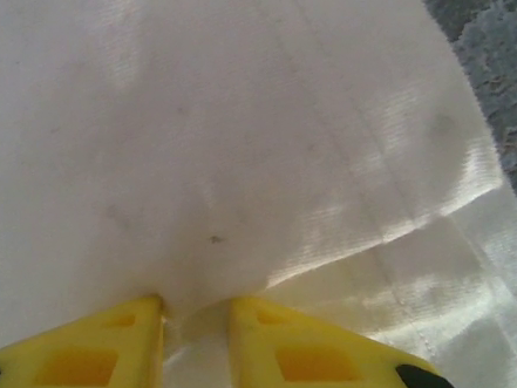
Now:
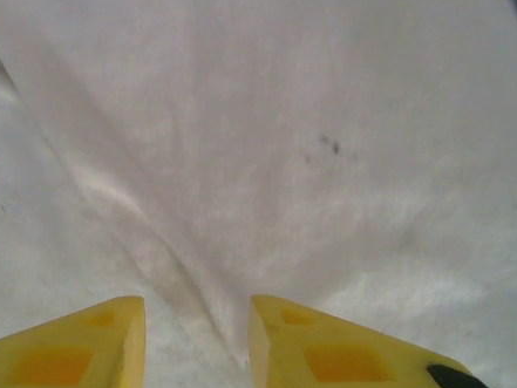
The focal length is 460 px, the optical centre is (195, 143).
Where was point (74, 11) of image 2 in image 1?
out of view
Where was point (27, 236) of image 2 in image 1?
out of view
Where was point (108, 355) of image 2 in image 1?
on the gripper
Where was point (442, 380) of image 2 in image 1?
on the gripper
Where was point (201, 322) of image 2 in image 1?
out of view
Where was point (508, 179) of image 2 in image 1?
out of view
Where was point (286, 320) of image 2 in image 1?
on the gripper
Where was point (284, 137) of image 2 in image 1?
out of view
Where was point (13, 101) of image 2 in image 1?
out of view
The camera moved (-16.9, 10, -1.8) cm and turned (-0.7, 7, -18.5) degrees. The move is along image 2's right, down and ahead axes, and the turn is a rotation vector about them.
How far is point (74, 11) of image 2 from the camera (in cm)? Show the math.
Match in image 1: out of view, so can't triangulate
Estimated depth ~ 12.0 cm
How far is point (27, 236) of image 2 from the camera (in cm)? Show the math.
Match in image 1: out of view, so can't triangulate
Estimated depth ~ 13.0 cm
